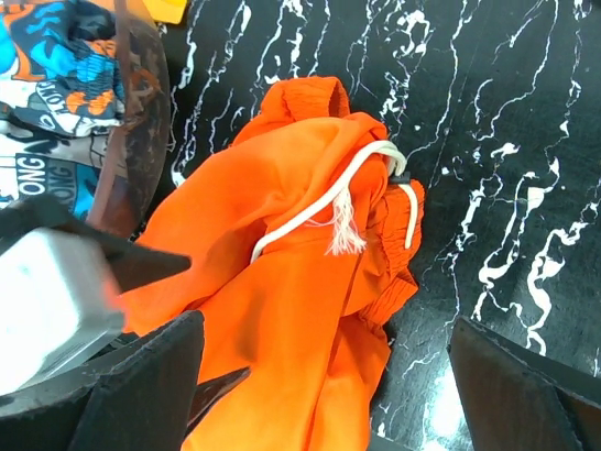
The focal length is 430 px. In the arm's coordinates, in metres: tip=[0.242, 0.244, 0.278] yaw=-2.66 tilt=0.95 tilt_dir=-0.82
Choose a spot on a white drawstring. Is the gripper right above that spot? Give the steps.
White drawstring: pixel (347, 241)
Spot straight below the gripper: (425, 297)
Error right in the picture ≈ -0.026 m
Error up in the picture ≈ 0.039 m
Picture right, in the arm's axes = (cos(yaw), sin(yaw)) = (cos(-2.66), sin(-2.66)) = (-0.886, -0.463)
Picture up, in the arm's axes = (-sin(yaw), cos(yaw)) = (0.463, -0.886)
Move = error right × picture right + error up × picture up = -0.026 × (-0.886, -0.463) + 0.039 × (0.463, -0.886) = (0.041, -0.023) m
Goal = tip + move = (0.242, 0.244) + (0.041, -0.023) = (0.283, 0.221) m
Length of the move = √(0.041² + (-0.023)²) = 0.047 m
Lined up (within 0.02 m)? 0.047 ≥ 0.02, so no
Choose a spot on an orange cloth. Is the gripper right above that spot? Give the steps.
Orange cloth: pixel (299, 314)
Spot straight below the gripper: (425, 297)
Error right in the picture ≈ -0.060 m
Error up in the picture ≈ -0.006 m
Picture right, in the arm's axes = (cos(yaw), sin(yaw)) = (cos(-2.66), sin(-2.66)) = (-0.886, -0.463)
Picture up, in the arm's axes = (-sin(yaw), cos(yaw)) = (0.463, -0.886)
Move = error right × picture right + error up × picture up = -0.060 × (-0.886, -0.463) + (-0.006) × (0.463, -0.886) = (0.050, 0.033) m
Goal = tip + move = (0.242, 0.244) + (0.050, 0.033) = (0.292, 0.277) m
Length of the move = √(0.050² + 0.033²) = 0.060 m
Lined up (within 0.02 m)? 0.060 ≥ 0.02, so no
